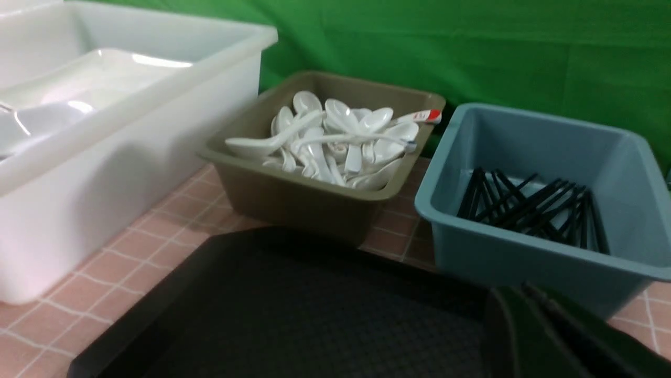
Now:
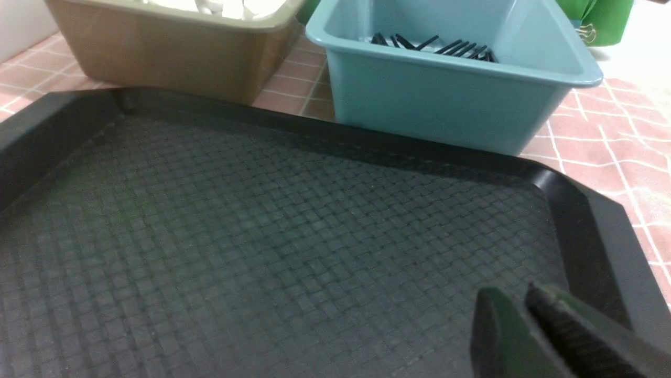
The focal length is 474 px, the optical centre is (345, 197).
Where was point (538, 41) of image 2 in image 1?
[635, 201]
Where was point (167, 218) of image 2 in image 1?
[292, 361]
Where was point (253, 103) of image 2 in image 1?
[364, 242]
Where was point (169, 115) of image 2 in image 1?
[296, 253]
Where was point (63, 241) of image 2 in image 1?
[215, 377]
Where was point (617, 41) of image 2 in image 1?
out of view
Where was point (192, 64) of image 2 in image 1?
[319, 214]
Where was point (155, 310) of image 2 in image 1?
out of view
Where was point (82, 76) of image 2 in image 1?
[229, 208]
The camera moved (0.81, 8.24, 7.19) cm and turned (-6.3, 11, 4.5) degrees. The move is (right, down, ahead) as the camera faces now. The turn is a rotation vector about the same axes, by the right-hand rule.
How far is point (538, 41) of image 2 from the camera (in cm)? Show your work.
Same point in image 1: (635, 201)
Lens distortion: small
With the camera's turn undone = (635, 201) rotated by (6.3, -11, -4.5) degrees = (521, 133)
Parallax in y = 133 - 41 = 92 px
Pixels from centre = 133 - 197 = -64 px
Depth = (focal length * move down - pixels from centre * move ahead) / parallax = (474 * 8.24 - (-64) * 7.19) / 92 = (3905.76 - (-460.16)) / 92 = 4365.92 / 92 = 47.5 cm
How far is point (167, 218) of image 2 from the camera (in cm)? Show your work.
Same point in image 1: (292, 361)
Lens distortion: small
With the camera's turn undone = (292, 361) rotated by (6.3, -11, -4.5) degrees = (211, 317)
Parallax in y = 317 - 218 = 99 px
Pixels from centre = 317 - 197 = 120 px
Depth = (focal length * move down - pixels from centre * move ahead) / parallax = (474 * 8.24 - 120 * 7.19) / 99 = (3905.76 - 862.8) / 99 = 3042.96 / 99 = 30.7 cm
